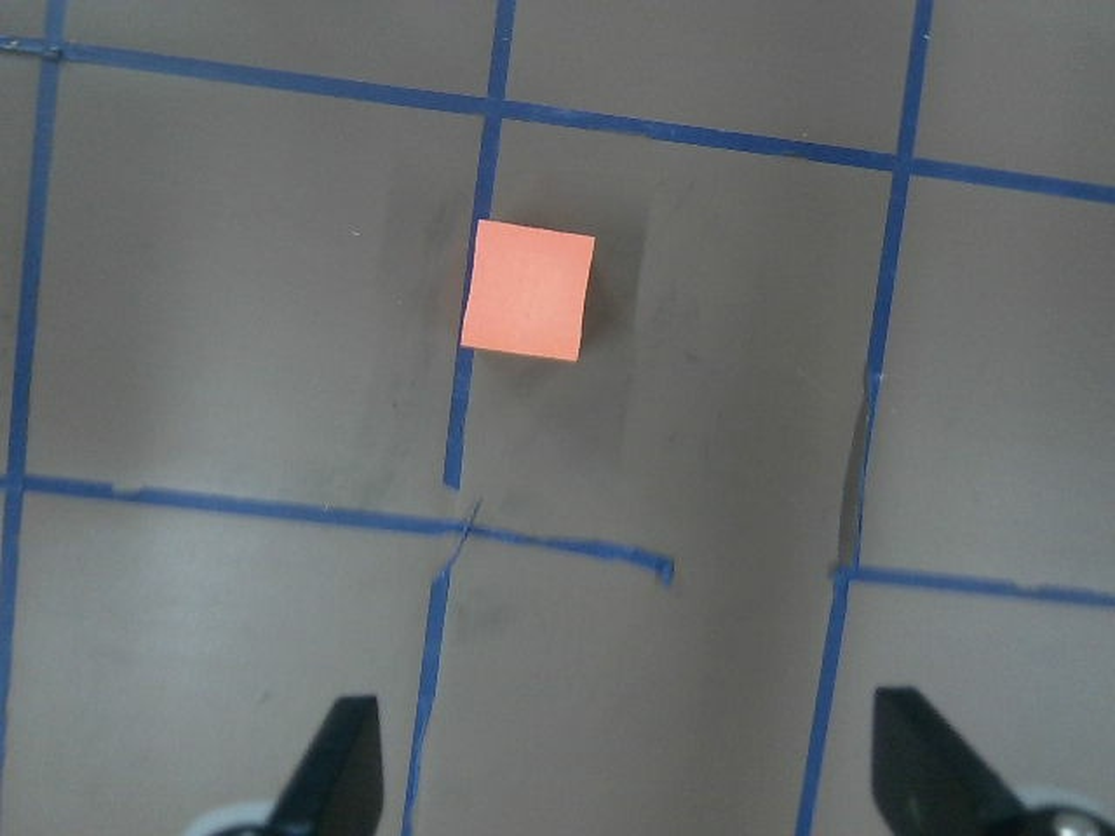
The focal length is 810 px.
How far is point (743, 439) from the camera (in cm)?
47.8
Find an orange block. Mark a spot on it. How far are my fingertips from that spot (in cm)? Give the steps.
Where the fingertips would meet: at (620, 709), depth ≈ 16.0 cm
Orange block: at (525, 309), depth ≈ 40.4 cm
Ahead = object depth - fingertip depth = 40.4 - 16.0 = 24.4 cm
Right of the fingertips ≈ -3.0 cm
Down from the fingertips ≈ -11.2 cm
Total distance = √(ahead² + right² + down²) = √(24.4² + (-3.0)² + (-11.2)²) = 27.0 cm
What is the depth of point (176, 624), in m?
0.47
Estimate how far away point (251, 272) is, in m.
0.46
